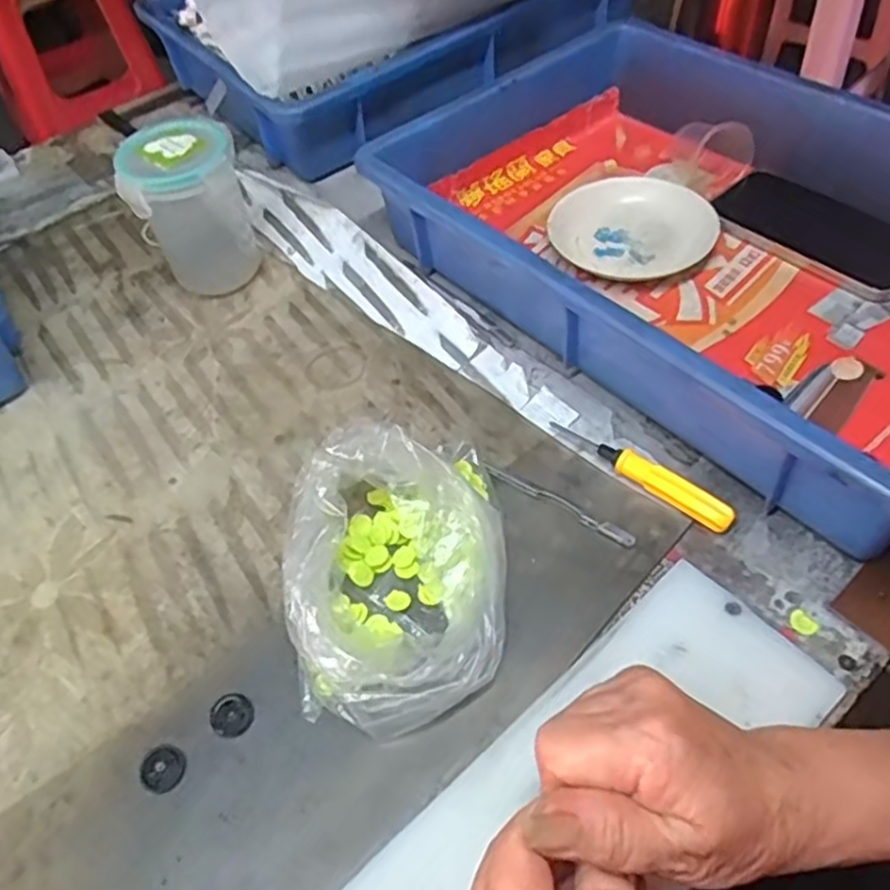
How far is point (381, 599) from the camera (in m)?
0.345
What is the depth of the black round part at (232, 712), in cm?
36.0
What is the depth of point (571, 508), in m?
0.422
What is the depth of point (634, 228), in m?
0.558
